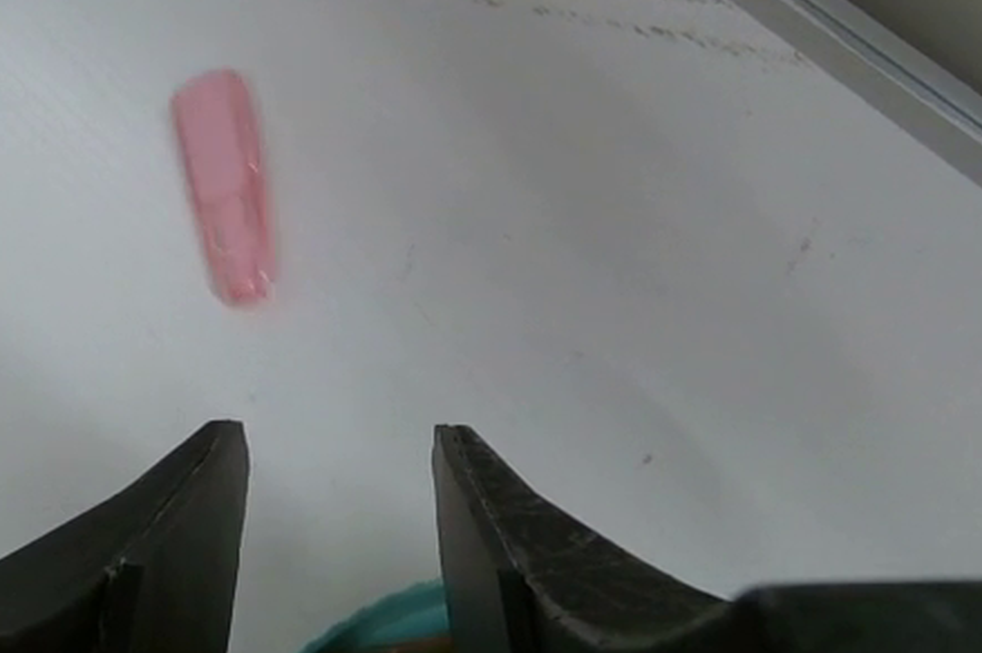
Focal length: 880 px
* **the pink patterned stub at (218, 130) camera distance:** 31.4 centimetres
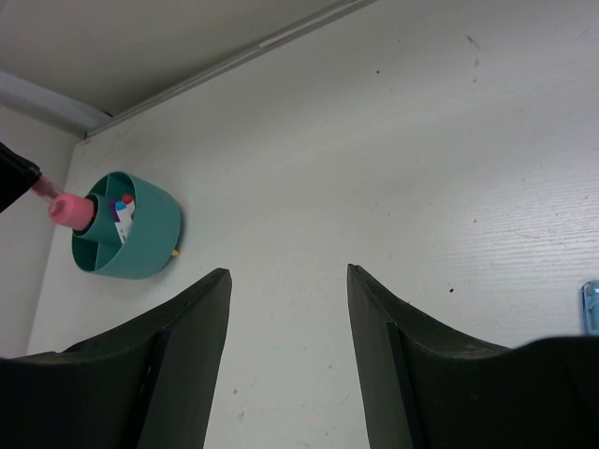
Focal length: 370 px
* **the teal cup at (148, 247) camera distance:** 48.5 centimetres
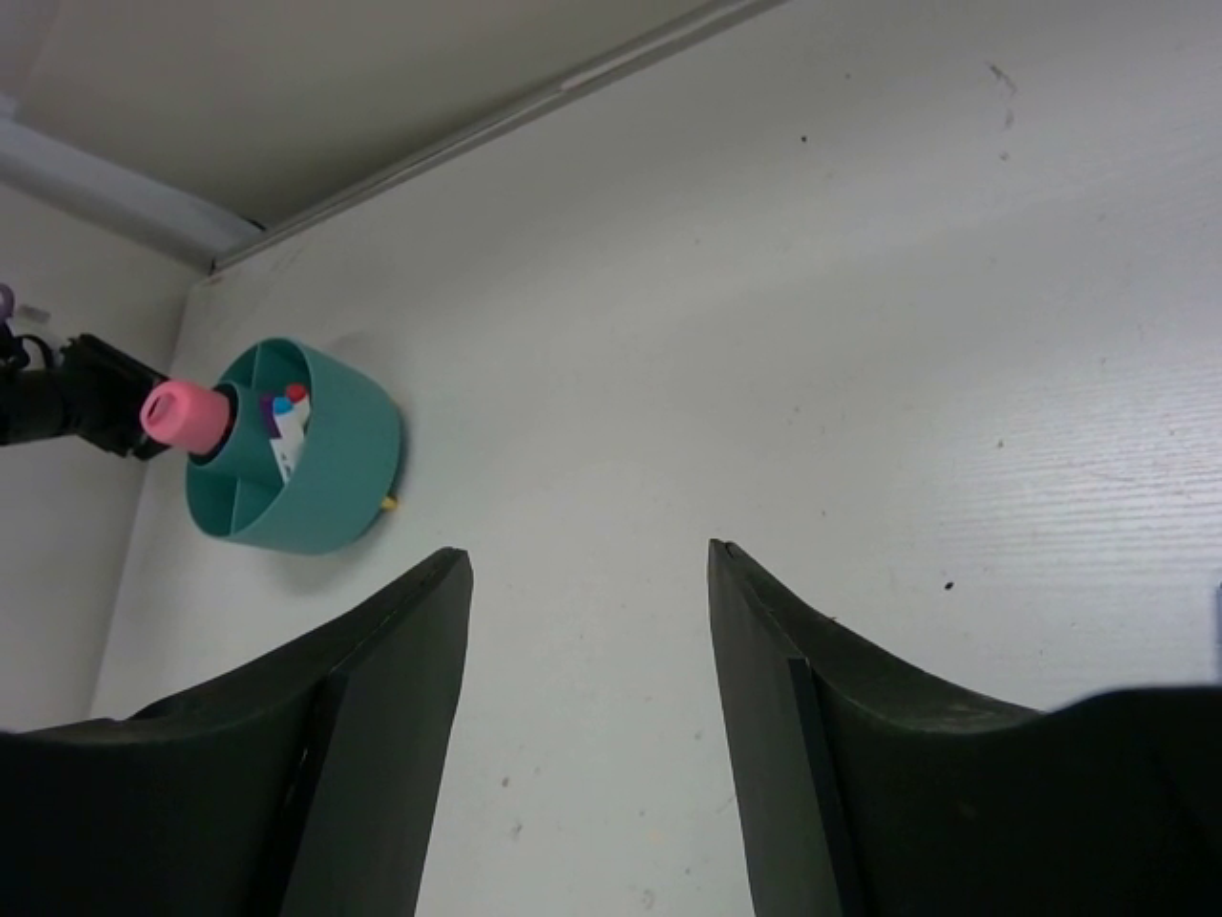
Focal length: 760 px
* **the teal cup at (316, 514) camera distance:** 48.8 centimetres
